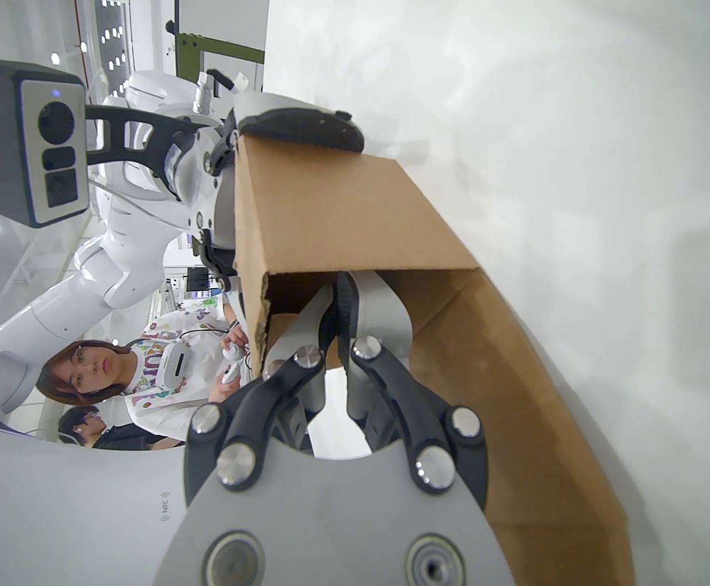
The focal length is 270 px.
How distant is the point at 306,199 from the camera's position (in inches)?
3.80

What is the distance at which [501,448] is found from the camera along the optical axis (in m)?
0.093

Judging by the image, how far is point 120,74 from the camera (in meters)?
4.648

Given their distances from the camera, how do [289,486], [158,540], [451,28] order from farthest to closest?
[158,540]
[451,28]
[289,486]

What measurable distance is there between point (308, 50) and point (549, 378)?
1.033 ft

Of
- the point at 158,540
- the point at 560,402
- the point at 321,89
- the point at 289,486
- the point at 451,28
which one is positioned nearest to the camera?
the point at 289,486

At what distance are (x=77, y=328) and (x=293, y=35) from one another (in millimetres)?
558

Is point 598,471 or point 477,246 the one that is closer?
point 598,471

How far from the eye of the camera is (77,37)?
4.161 metres

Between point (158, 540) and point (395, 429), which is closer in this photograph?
point (395, 429)

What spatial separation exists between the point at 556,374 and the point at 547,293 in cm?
2.5

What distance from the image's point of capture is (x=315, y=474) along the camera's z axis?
5.7 cm

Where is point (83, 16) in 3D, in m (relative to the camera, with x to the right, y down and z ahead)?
(-4.642, -4.664, 3.950)

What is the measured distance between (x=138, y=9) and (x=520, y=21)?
23.494 feet

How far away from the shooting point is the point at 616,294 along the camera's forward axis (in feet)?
0.208

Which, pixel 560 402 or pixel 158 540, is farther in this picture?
pixel 158 540

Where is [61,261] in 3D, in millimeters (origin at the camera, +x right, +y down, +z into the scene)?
(-5446, -356, 4734)

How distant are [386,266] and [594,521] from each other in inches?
3.82

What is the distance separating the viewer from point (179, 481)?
1.275 ft

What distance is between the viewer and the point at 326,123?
0.120 meters

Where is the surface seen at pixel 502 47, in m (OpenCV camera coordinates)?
(0.054, -0.080, 0.084)

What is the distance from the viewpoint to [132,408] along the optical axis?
33.40 inches

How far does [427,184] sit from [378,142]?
0.175ft
